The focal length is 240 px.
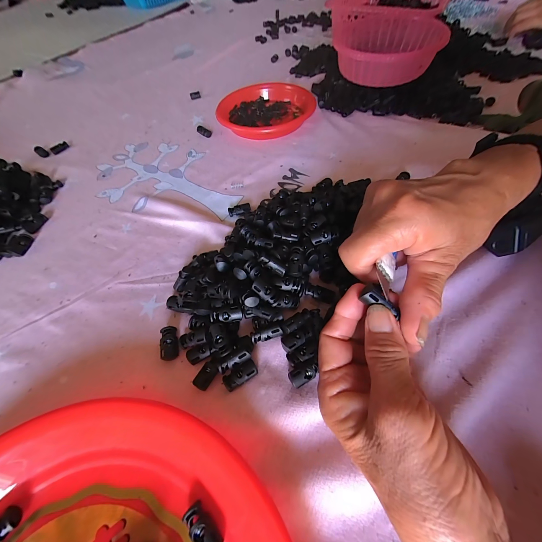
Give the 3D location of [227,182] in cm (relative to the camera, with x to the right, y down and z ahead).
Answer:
(-6.0, -12.1, 32.3)

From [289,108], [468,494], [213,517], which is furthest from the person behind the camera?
[289,108]

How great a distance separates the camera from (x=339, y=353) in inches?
6.23

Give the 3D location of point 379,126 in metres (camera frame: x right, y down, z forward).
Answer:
(0.167, -0.222, 0.362)

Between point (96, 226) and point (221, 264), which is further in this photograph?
point (96, 226)

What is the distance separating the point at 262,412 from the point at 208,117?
0.473 m

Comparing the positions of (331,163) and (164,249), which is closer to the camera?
(164,249)

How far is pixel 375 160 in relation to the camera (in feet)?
1.049

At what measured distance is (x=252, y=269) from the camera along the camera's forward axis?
0.690 ft

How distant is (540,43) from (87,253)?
0.902 metres

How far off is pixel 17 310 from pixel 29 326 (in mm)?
29

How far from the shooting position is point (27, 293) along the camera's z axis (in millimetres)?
249

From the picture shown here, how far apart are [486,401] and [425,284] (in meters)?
0.107

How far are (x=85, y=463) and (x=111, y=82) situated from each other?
70.3cm

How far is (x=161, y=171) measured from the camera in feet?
1.148

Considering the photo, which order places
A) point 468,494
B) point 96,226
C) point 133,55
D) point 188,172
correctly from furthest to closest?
point 133,55
point 188,172
point 96,226
point 468,494

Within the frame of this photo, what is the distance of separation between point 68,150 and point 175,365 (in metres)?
0.424

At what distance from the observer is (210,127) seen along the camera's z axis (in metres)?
0.409

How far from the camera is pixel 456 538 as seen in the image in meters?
0.094

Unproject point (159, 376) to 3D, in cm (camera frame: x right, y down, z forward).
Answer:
(-9.3, 8.8, 19.6)

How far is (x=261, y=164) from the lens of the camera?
339 millimetres

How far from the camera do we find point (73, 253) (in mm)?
275

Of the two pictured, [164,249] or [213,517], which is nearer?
[213,517]
